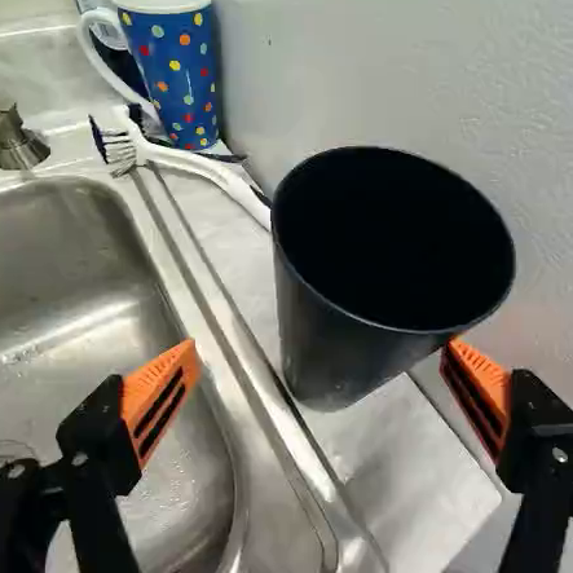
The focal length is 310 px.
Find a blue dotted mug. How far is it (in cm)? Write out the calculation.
Pixel: (176, 75)
Opposite edges: (96, 69), (214, 62)
Apparent size = √((214 − 96)² + (69 − 62)²) = 118 px
Actual size ≈ 12.4 cm
Depth = focal length × actual size / apparent size = 310 × 12.4 / 118 = 32.6 cm
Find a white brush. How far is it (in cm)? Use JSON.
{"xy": [199, 166], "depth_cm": 33.2}
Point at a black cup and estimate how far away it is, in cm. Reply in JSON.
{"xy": [338, 348], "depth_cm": 10.8}
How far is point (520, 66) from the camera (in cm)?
11.3
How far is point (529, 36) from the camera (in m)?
0.11
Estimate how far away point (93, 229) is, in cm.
36.6
